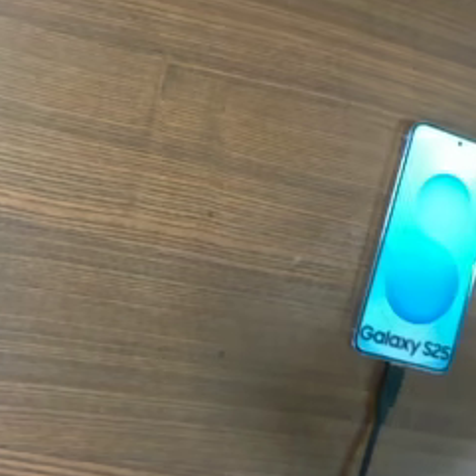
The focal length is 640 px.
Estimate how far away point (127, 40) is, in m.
0.356
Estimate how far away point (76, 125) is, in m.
0.347
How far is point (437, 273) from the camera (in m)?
0.397
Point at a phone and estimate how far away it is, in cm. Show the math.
Position in the image: (431, 241)
Endpoints: (399, 364), (460, 137)
Span in the image = √((460 - 399)² + (364 - 137)²) = 235 px
Actual span ≈ 14.5 cm
Distance from the camera = focal length × actual span / span in the image = 640 × 14.5 / 235 = 39.5 cm
